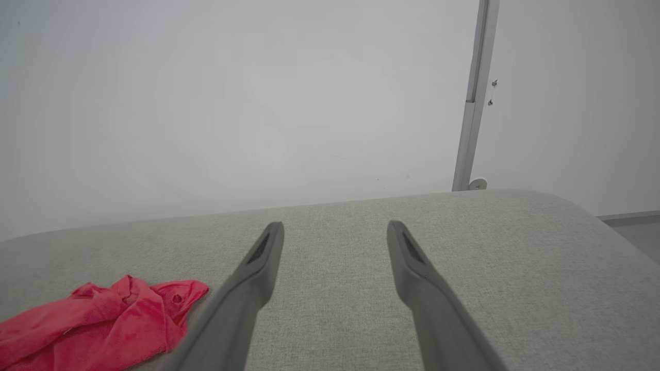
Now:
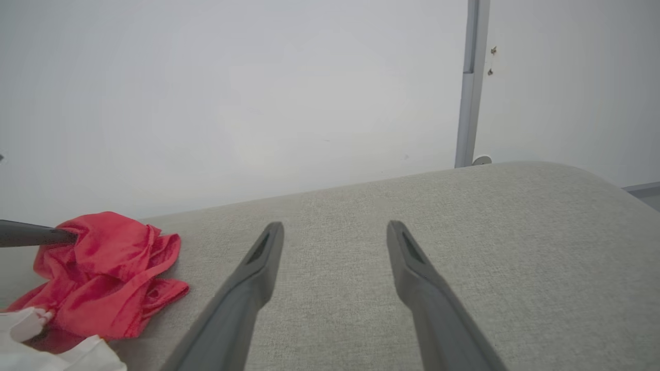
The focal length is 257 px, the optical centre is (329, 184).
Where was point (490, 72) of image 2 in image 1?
[490, 102]
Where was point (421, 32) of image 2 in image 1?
[429, 65]
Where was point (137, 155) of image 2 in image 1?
[153, 158]
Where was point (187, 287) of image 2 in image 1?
[207, 291]
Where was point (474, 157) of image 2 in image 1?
[471, 180]
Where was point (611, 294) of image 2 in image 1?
[584, 319]
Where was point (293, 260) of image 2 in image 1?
[305, 271]
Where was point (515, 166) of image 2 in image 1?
[508, 194]
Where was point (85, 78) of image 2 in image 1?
[110, 83]
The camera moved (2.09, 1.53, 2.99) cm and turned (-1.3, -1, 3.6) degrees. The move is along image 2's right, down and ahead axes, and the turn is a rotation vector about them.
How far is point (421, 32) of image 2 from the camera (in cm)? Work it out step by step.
Same point in image 1: (429, 65)
Lens distortion: small
Without the rotation = (429, 65) rotated by (1.3, 1, -3.6) degrees = (427, 51)
Parallax in y = 51 - 32 = 19 px
Pixels from centre = 51 - 184 = -133 px
Depth = (focal length * move down - pixels from centre * move ahead) / parallax = (257 * 1.53 - (-133) * 2.99) / 19 = (393.21 - (-397.67)) / 19 = 790.88 / 19 = 41.6 cm
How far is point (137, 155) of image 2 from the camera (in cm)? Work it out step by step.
Same point in image 1: (153, 158)
Lens distortion: small
Without the rotation = (153, 158) rotated by (1.3, 1, -3.6) degrees = (158, 163)
Parallax in x = 158 - 137 = 21 px
Pixels from centre = 158 - 329 = -171 px
Depth = (focal length * move right - pixels from centre * move ahead) / parallax = (257 * 2.09 - (-171) * 2.99) / 21 = (537.13 - (-511.29)) / 21 = 1048.42 / 21 = 49.9 cm
